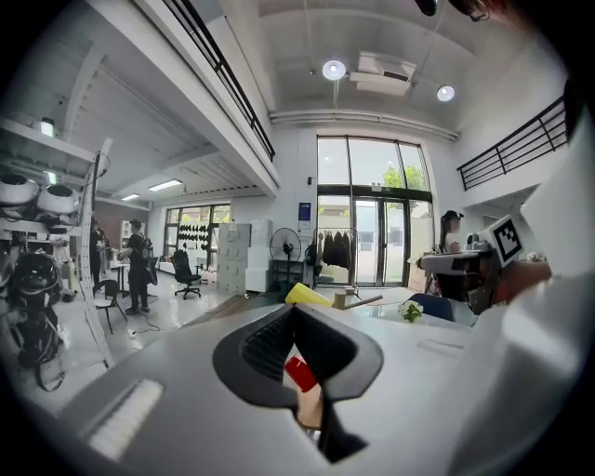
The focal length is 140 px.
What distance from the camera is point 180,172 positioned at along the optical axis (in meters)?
2.486

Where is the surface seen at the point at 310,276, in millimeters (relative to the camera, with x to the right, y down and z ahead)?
(438, 1011, 3344)

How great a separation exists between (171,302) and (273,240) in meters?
2.729

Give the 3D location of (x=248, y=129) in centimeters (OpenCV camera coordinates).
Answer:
(-65.3, -156.2, 172.7)

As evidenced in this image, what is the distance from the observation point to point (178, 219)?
435.1 cm

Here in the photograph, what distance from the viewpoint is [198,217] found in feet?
13.911

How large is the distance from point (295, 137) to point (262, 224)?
285.2cm

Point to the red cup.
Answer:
(299,375)

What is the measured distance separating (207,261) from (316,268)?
3.398 m

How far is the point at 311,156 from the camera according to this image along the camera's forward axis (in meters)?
3.620

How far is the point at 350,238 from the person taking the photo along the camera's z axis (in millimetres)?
3168

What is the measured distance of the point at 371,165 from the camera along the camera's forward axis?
3590 mm

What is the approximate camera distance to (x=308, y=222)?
345.5 centimetres

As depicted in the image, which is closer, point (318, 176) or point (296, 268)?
point (296, 268)

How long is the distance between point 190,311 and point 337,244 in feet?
10.865

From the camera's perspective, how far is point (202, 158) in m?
1.817

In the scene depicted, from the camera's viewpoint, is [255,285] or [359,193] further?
[359,193]
